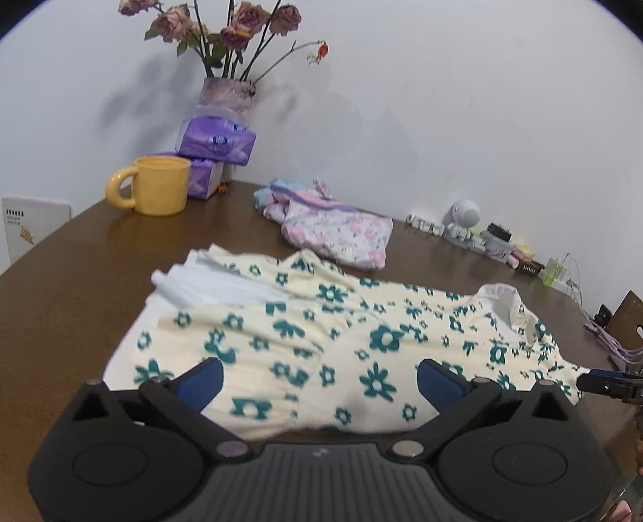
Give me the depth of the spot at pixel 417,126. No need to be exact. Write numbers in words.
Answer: twenty-six inches
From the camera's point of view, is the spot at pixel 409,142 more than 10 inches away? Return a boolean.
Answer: true
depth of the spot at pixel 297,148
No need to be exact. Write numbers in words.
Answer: twenty-seven inches
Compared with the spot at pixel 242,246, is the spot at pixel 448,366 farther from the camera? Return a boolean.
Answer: false
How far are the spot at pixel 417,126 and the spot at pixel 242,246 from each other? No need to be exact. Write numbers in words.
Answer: twenty-three inches
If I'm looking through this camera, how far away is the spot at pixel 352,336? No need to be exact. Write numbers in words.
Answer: ten inches
